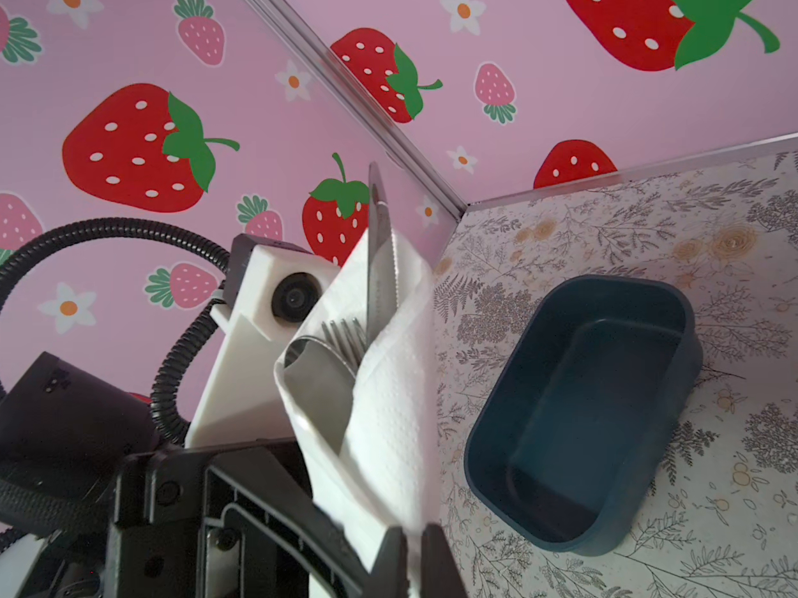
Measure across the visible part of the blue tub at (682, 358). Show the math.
Actual span ≈ 16.6 cm
Edges: (503, 369), (667, 445)
Span in pixels = √((667 − 503)² + (445 − 369)²) = 181 px
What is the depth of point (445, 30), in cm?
59.9
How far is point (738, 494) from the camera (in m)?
0.327
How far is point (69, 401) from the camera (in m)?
0.185
